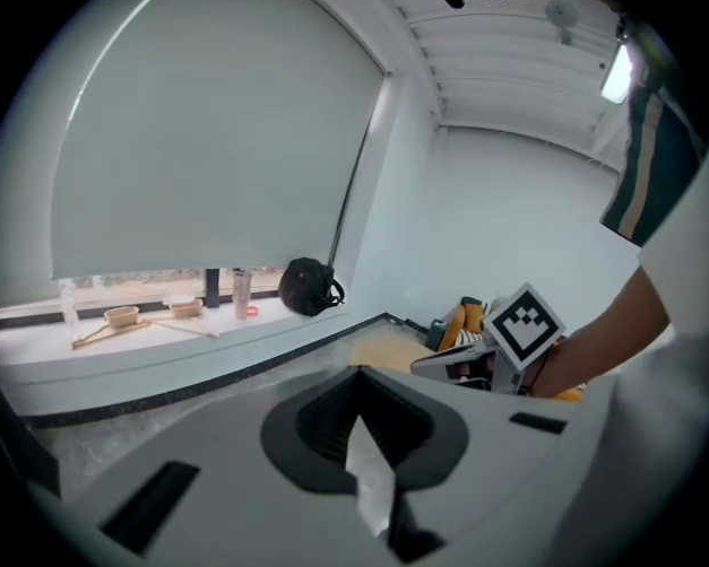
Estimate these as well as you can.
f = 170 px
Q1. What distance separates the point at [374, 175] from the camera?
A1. 1.2 meters

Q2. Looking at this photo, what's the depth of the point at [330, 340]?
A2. 1.4 meters

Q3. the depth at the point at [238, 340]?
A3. 0.7 meters

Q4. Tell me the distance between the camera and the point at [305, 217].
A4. 1.1 meters

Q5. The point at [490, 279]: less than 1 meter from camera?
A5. no

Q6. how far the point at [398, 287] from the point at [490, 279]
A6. 1.1 meters

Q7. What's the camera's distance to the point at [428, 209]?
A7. 1.9 meters

